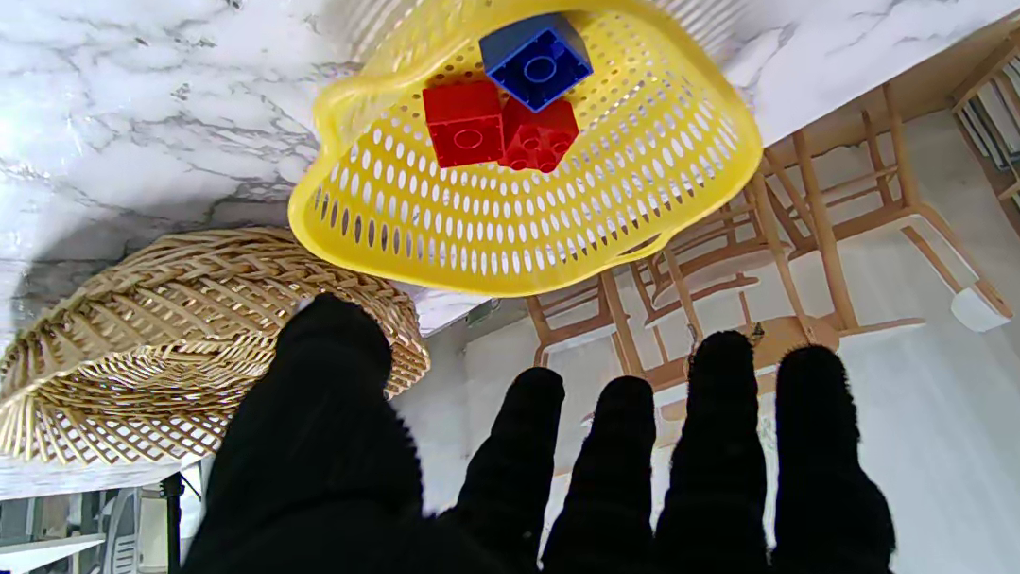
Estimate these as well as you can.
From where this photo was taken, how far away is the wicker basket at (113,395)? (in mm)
405mm
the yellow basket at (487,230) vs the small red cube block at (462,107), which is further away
the yellow basket
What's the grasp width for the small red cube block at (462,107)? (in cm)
3.2cm
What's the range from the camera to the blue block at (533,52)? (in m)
0.194m
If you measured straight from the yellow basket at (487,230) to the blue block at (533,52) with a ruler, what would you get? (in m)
0.112m
